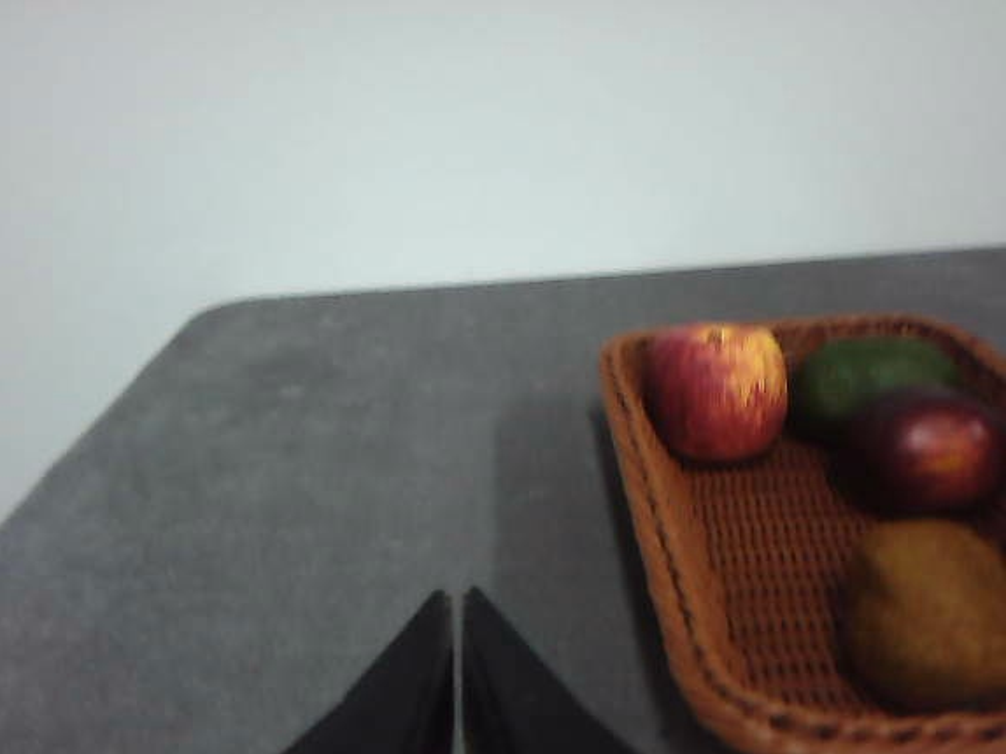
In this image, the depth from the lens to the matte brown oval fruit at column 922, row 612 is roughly 259 mm.
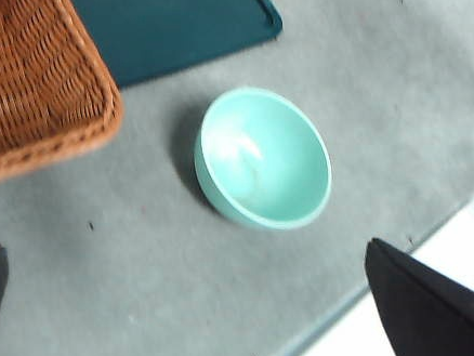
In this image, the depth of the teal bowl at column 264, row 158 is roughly 459 mm.
